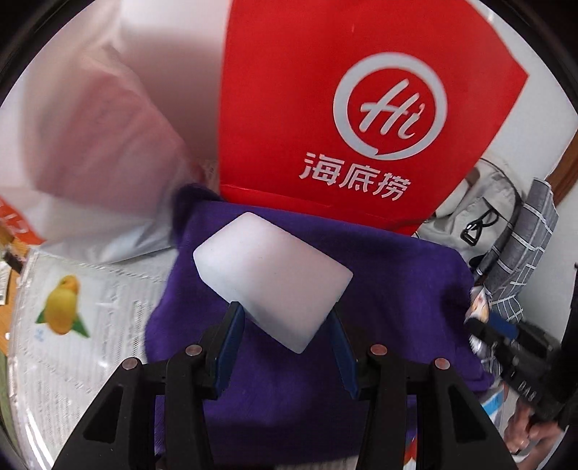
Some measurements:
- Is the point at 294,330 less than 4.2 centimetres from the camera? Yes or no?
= No.
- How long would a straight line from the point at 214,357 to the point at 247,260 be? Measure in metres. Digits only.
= 0.055
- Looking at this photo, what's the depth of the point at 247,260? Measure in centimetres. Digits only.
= 11.3
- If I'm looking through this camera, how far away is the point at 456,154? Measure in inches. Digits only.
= 5.3
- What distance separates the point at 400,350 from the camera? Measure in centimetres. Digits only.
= 19.1
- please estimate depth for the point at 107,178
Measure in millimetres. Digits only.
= 100
